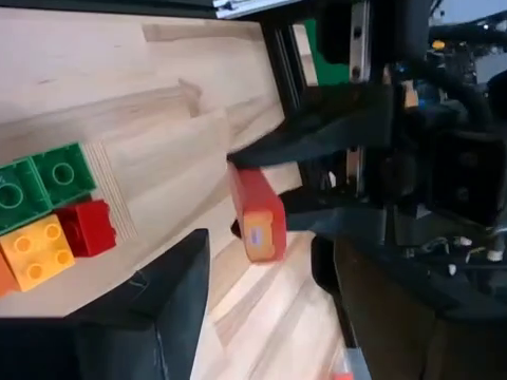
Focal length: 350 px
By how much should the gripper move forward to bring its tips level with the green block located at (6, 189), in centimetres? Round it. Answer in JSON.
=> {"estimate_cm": 7}
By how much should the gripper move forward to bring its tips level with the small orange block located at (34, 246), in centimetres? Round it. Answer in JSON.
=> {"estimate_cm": 6}
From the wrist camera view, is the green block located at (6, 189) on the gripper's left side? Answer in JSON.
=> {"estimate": true}
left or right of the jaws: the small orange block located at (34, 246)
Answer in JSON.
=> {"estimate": "left"}
